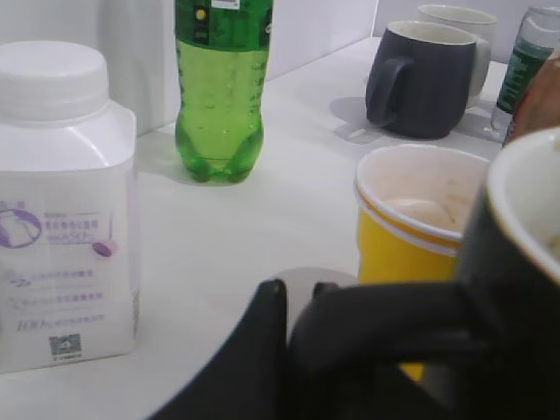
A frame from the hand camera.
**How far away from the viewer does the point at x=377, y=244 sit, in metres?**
0.193 m, roughly.

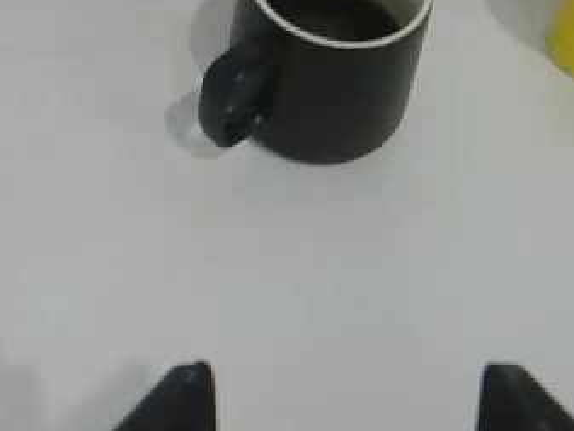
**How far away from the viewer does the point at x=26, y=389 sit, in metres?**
0.338 m, roughly.

